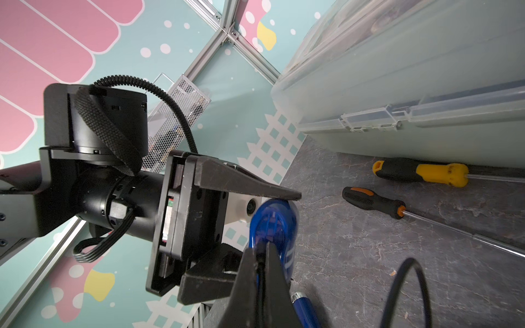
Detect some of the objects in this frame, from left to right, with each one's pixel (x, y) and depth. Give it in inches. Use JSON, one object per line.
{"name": "blue cylindrical object", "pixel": [304, 308], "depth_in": 10.6}
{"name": "yellow black screwdriver", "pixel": [364, 199], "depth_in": 11.4}
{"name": "yellow black screwdriver", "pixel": [400, 169], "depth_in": 10.6}
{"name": "clear plastic storage box", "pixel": [442, 80], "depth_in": 6.3}

